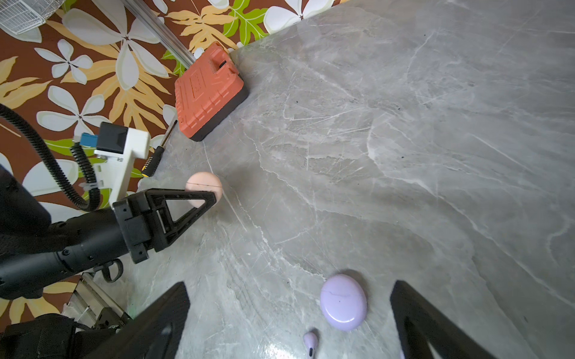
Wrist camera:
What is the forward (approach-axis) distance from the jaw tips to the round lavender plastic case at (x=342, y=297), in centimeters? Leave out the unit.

7.6

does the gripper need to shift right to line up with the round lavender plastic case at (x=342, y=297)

yes

